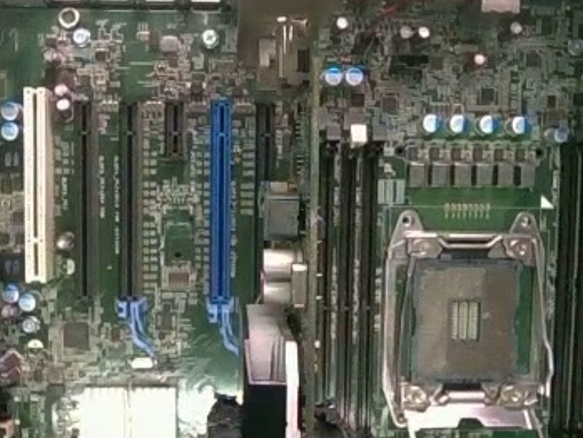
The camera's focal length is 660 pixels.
Calculate the distance from the spot at pixel (251, 147) to the spot at pixel (386, 74). Give it in cm.
roughly 7.1cm
Find the real distance, not the image one, between the spot at pixel (76, 5) and the spot at pixel (229, 86). Give it in cm.
roughly 7.9cm
Report the point-to-point distance between the spot at pixel (471, 258) and the spot at pixel (527, 92). Give it in cm.
roughly 8.1cm
Give me the range from the camera to the spot at pixel (251, 228). Give it in cm.
roughly 30.3cm
The spot at pixel (251, 147) — depth, in cm?
roughly 30.2cm
Work out how far the spot at pixel (471, 258) is from the camera's viewpoint. Give it in cm.
roughly 31.5cm
quick q: the spot at pixel (527, 92) under 62cm from the cam? Answer yes or no.
yes
